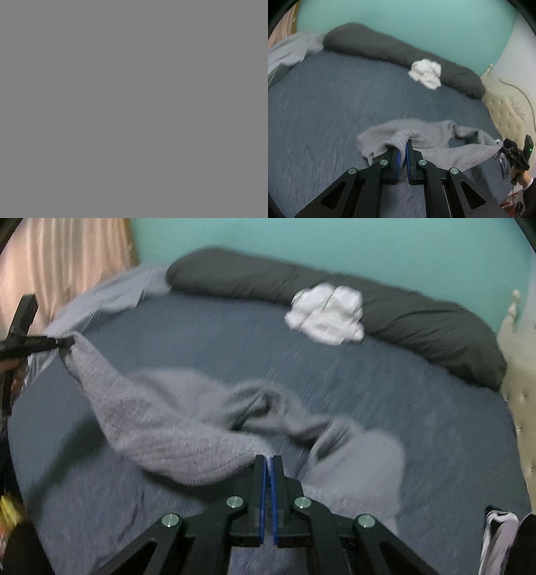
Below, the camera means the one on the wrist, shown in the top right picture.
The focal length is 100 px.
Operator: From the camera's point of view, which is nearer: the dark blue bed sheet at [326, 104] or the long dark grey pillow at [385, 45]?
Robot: The dark blue bed sheet
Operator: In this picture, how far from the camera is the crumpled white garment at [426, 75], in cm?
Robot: 74.4 cm
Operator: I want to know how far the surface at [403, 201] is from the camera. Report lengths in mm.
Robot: 222 mm
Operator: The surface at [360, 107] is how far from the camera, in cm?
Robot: 38.2 cm
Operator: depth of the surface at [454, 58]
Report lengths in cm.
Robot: 97.3 cm
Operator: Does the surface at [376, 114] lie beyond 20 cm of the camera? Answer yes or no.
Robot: Yes
